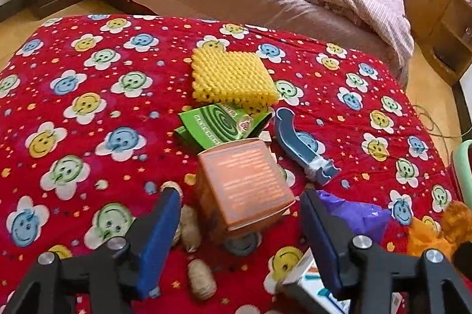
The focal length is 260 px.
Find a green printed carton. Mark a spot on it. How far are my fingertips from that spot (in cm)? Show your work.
Where the fingertips would meet: pixel (243, 194), depth ≈ 13.1 cm
Green printed carton: pixel (212, 125), depth ≈ 20.8 cm
Ahead = object depth - fingertip depth = 20.8 - 13.1 = 7.7 cm
Right of the fingertips ≈ -2.5 cm
Down from the fingertips ≈ -3.6 cm
Straight-line distance = sqrt(ahead^2 + right^2 + down^2) = sqrt(7.7^2 + (-2.5)^2 + (-3.6)^2) = 8.9 cm
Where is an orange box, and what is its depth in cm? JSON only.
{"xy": [242, 193], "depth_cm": 13.8}
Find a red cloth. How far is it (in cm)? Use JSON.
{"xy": [59, 217], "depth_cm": 13.9}
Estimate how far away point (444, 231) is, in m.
0.12
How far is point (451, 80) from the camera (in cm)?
186.1
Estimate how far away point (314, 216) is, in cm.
9.4
